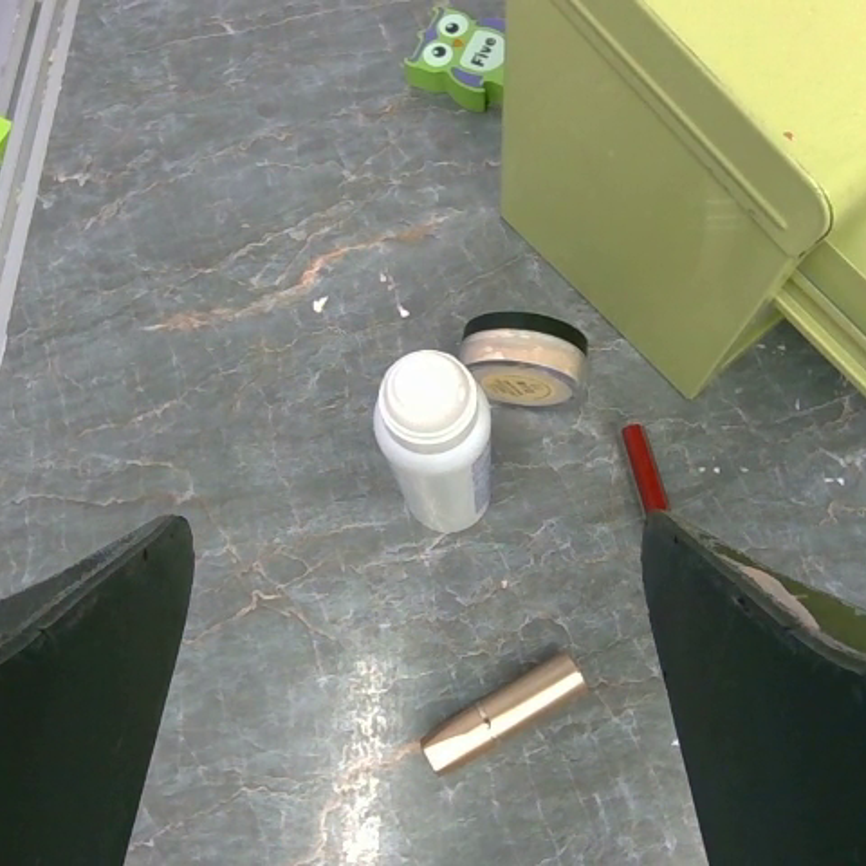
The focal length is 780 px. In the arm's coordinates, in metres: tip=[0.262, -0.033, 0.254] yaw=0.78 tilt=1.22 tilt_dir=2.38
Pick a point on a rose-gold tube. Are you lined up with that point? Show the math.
Rose-gold tube: pixel (552, 684)
Spot straight below the gripper: (458, 639)
Offset right in the picture: about 0.043 m
Offset up in the picture: about -0.021 m
Picture right, in the arm's axes = (cos(yaw), sin(yaw)) = (cos(0.78), sin(0.78)) = (0.711, 0.703)
Picture up, in the arm's axes = (-sin(yaw), cos(yaw)) = (-0.703, 0.711)
Move = offset right * picture right + offset up * picture up = 0.043 * (0.711, 0.703) + (-0.021) * (-0.703, 0.711) = (0.045, 0.015) m
Target = tip + move = (0.262, -0.033) + (0.045, 0.015) = (0.307, -0.018) m
Distance to move = sqrt(0.045^2 + 0.015^2) = 0.047 m
Lined up (within 0.02 m)? 0.047 >= 0.02, so no
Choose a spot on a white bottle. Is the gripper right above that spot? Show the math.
White bottle: pixel (430, 410)
Spot straight below the gripper: (458, 639)
Offset right in the picture: about -0.003 m
Offset up in the picture: about 0.061 m
Picture right, in the arm's axes = (cos(yaw), sin(yaw)) = (cos(0.78), sin(0.78)) = (0.711, 0.703)
Picture up, in the arm's axes = (-sin(yaw), cos(yaw)) = (-0.703, 0.711)
Move = offset right * picture right + offset up * picture up = -0.003 * (0.711, 0.703) + 0.061 * (-0.703, 0.711) = (-0.045, 0.041) m
Target = tip + move = (0.262, -0.033) + (-0.045, 0.041) = (0.217, 0.008) m
Distance to move = sqrt((-0.045)^2 + 0.041^2) = 0.061 m
Lined up (within 0.02 m)? 0.061 >= 0.02, so no
